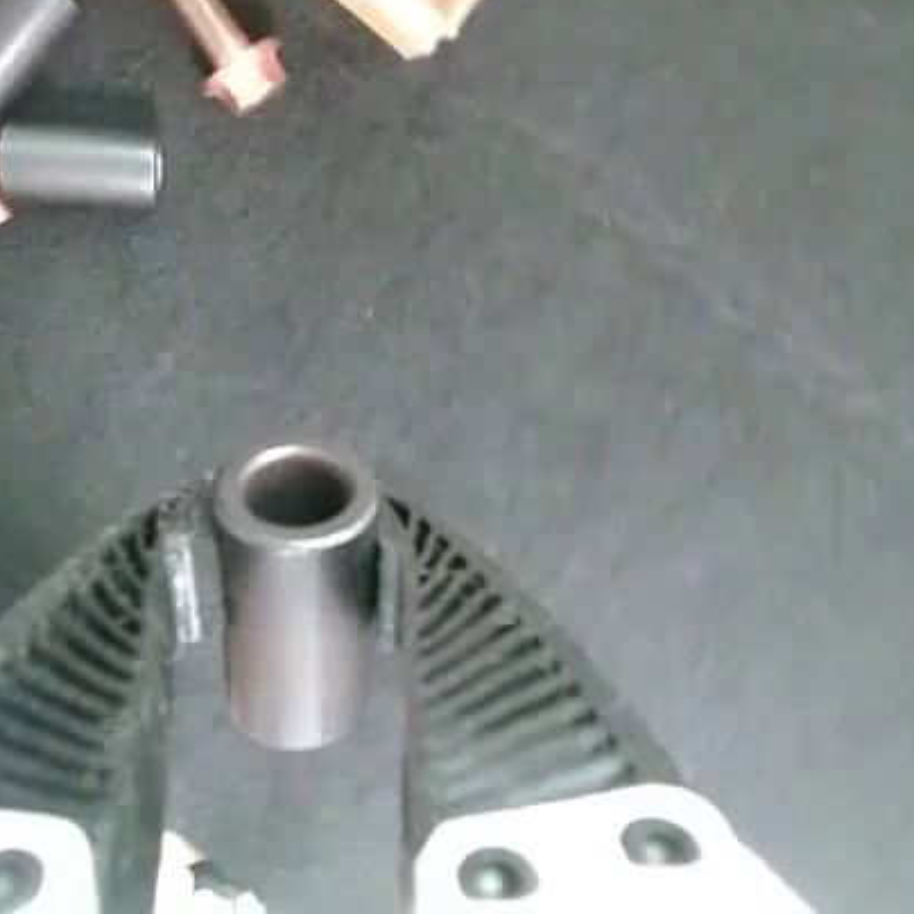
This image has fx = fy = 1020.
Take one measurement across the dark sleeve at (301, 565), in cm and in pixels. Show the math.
Actual span ≈ 4.2 cm
Edges: (290, 443), (318, 747)
Span in the image = √((318 - 290)² + (747 - 443)²) = 305 px
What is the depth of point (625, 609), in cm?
27.5
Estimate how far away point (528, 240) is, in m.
0.249
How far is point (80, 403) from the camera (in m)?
0.254
